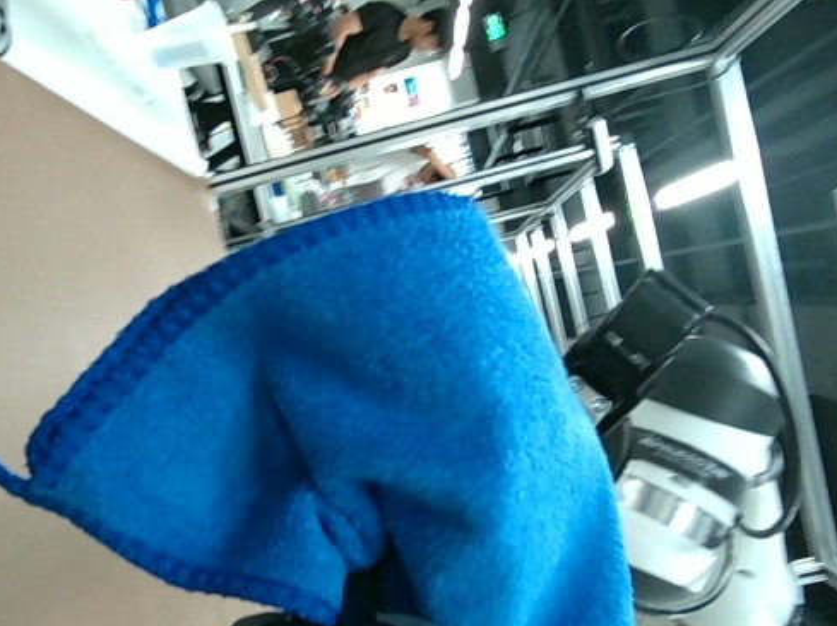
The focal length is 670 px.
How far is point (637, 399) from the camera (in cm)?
34.2
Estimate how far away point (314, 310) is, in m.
0.12
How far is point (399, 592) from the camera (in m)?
0.13
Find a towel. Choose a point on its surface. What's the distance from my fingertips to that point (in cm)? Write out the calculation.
Where the fingertips would meet: at (340, 612), depth ≈ 16.4 cm
Towel: at (348, 395), depth ≈ 12.2 cm
Forward = object depth − fingertip depth = 12.2 − 16.4 = -4.2 cm
Right of the fingertips ≈ 0.4 cm
Down from the fingertips ≈ -5.6 cm
Straight-line distance = √(forward² + right² + down²) = √((-4.2)² + 0.4² + (-5.6)²) = 7.0 cm
